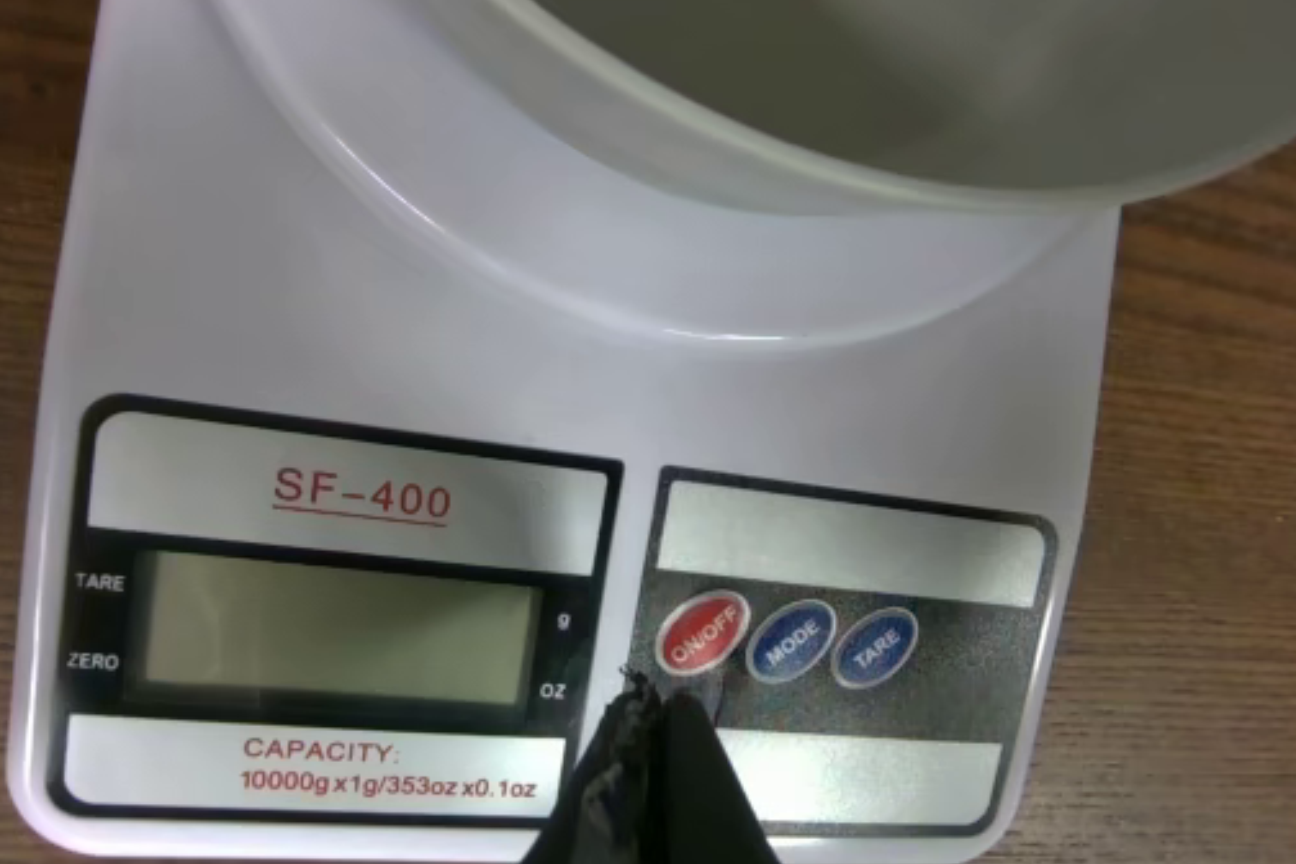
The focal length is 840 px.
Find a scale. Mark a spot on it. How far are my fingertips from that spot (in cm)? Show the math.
Where the fingertips would meet: pixel (665, 739), depth ≈ 9.5 cm
Scale: pixel (513, 428), depth ≈ 11.6 cm
Ahead = object depth - fingertip depth = 11.6 - 9.5 = 2.1 cm
Right of the fingertips ≈ -2.1 cm
Down from the fingertips ≈ -3.6 cm
Total distance = √(ahead² + right² + down²) = √(2.1² + (-2.1)² + (-3.6)²) = 4.7 cm
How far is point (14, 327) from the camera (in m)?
0.120
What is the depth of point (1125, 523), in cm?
16.8
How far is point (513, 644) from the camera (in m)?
0.120
